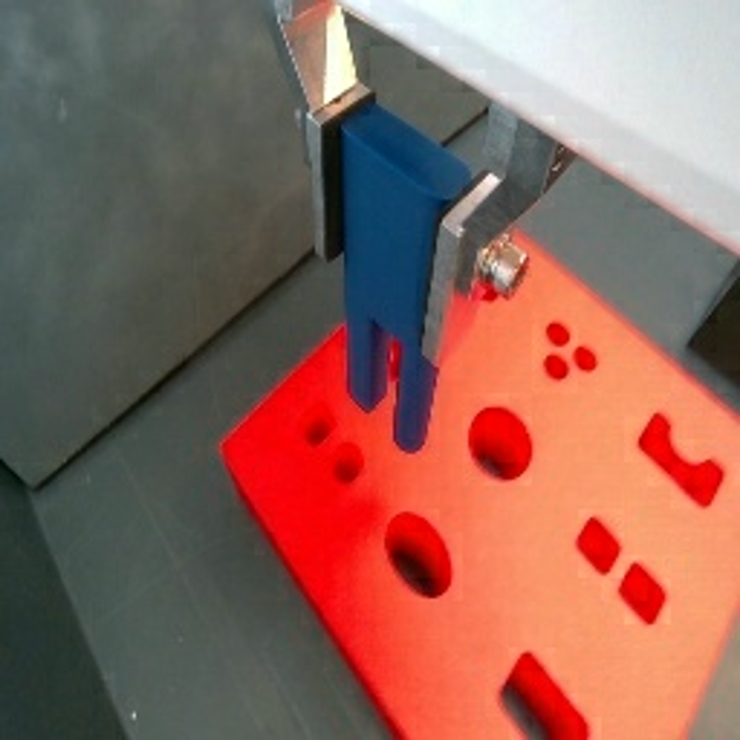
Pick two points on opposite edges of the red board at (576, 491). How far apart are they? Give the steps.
Physical size ≈ 24.2 cm
Edges: (338, 645), (715, 402)
Apparent size = √((715 − 338)² + (645 − 402)²) = 449 px
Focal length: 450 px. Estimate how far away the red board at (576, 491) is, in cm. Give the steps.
Distance = focal length × physical size ÷ apparent size = 450 × 24.2 ÷ 449 = 24.3 cm
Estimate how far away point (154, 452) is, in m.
0.305
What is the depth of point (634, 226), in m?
0.403
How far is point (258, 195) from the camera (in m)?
0.346
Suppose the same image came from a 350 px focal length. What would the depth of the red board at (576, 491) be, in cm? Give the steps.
Distance = focal length × physical size ÷ apparent size = 350 × 24.2 ÷ 449 = 18.9 cm
